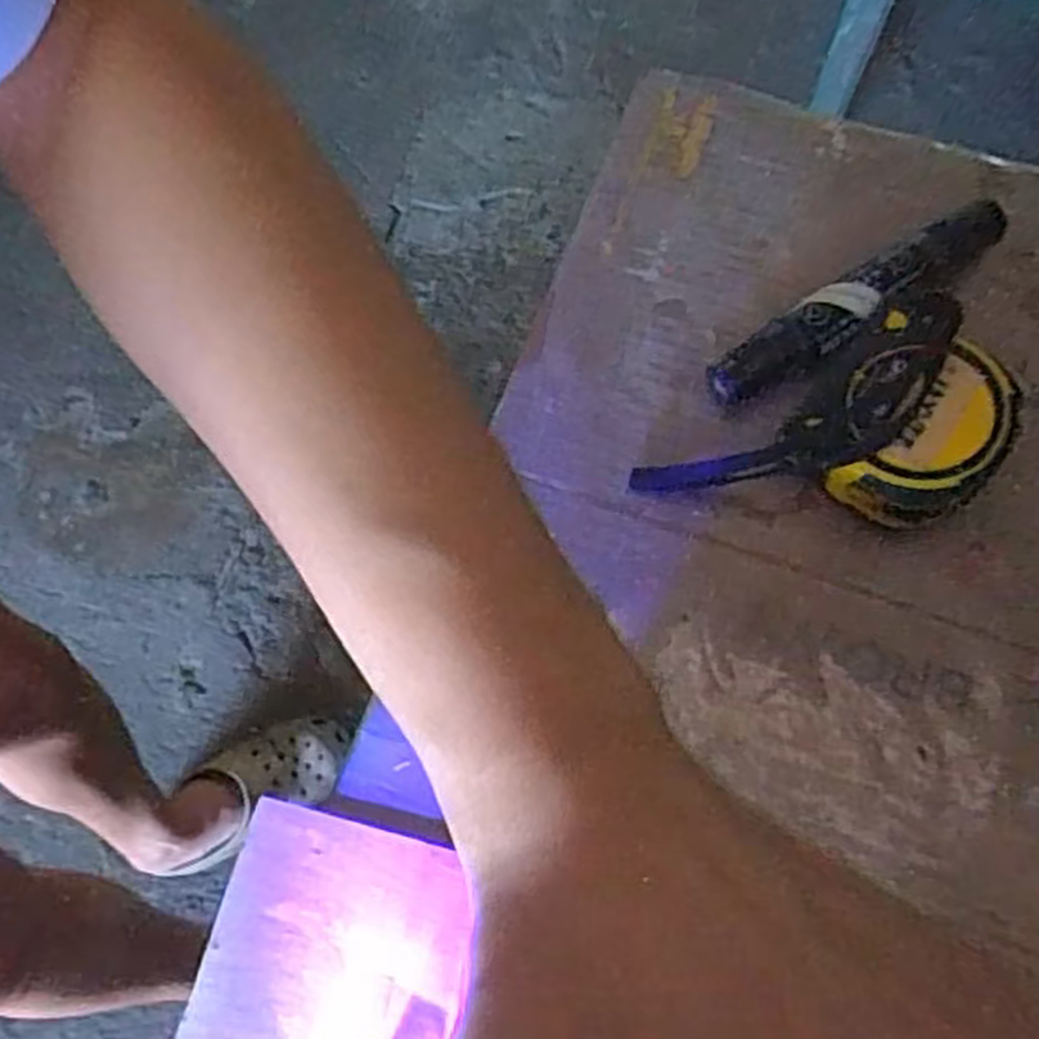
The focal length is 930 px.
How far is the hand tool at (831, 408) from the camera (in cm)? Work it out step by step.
Edges: (656, 495), (955, 298)
Real span parallel to the image plane ≈ 12.8 cm
Span in the image = √((955 − 656)² + (495 − 298)²) = 358 px
Distance from the camera = focal length × real span ÷ span in the image = 930 × 12.8 ÷ 358 = 33.3 cm
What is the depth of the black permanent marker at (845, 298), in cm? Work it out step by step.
Edges: (711, 393), (1005, 213)
Real span parallel to the image plane ≈ 13.3 cm
Span in the image = √((1005 − 711)² + (393 − 213)²) = 345 px
Distance from the camera = focal length × real span ÷ span in the image = 930 × 13.3 ÷ 345 = 35.9 cm
